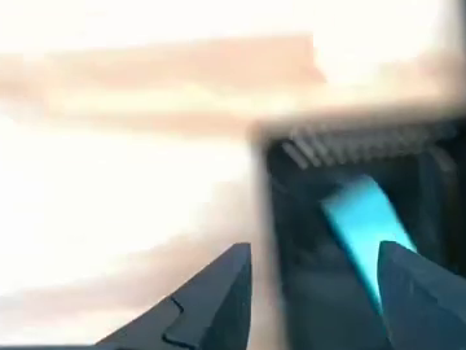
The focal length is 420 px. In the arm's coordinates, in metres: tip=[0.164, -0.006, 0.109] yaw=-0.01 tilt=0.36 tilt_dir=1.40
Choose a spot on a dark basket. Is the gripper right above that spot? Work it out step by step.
Dark basket: pixel (285, 213)
Spot straight below the gripper: (285, 219)
Error right in the image ≈ 0.000 m
Error up in the image ≈ 0.004 m
Image right, in the arm's axes = (cos(yaw), sin(yaw)) = (cos(-0.01), sin(-0.01)) = (1.000, -0.010)
Image up, in the arm's axes = (-sin(yaw), cos(yaw)) = (0.010, 1.000)
Move = error right × image right + error up × image up = 0.000 × (1.000, -0.010) + 0.004 × (0.010, 1.000) = (0.000, 0.004) m
Target = tip + move = (0.164, -0.006) + (0.000, 0.004) = (0.164, -0.002) m
Length of the move = √(0.000² + 0.004²) = 0.004 m
Lined up (within 0.02 m)? 0.004 < 0.02, so yes
